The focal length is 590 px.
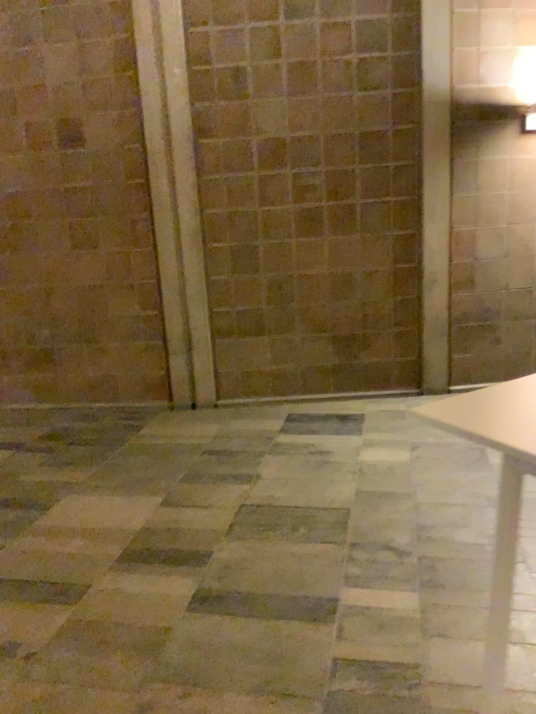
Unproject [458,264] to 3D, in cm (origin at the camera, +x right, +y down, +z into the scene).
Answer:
(150, -66, 465)

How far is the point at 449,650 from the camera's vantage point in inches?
79.6

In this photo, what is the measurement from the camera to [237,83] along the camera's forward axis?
14.3ft

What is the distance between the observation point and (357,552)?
8.77 ft

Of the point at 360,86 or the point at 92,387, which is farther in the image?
the point at 92,387

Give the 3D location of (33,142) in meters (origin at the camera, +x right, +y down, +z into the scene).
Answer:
(-1.80, -1.60, 4.57)

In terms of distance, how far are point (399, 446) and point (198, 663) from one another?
216 centimetres

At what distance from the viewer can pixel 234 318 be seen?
4.72 meters

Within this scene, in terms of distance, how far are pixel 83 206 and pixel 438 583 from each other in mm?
3703

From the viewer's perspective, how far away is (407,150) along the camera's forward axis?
4.44 m

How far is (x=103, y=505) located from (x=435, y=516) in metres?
1.78

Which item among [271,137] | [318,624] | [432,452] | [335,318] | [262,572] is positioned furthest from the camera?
[335,318]

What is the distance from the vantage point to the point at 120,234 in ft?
15.2

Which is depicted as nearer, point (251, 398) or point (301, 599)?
point (301, 599)

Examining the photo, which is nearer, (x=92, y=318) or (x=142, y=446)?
(x=142, y=446)

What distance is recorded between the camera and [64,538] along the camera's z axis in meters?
2.96

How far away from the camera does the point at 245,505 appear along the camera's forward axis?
3213mm

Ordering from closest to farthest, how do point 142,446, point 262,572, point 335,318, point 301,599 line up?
point 301,599 → point 262,572 → point 142,446 → point 335,318

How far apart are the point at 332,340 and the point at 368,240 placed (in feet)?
2.74

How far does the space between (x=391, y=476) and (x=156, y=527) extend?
1349mm

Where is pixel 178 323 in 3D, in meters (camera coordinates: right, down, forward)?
(-0.70, -0.20, 4.73)

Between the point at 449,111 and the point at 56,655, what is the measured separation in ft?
13.9

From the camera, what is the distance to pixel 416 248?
4.60m
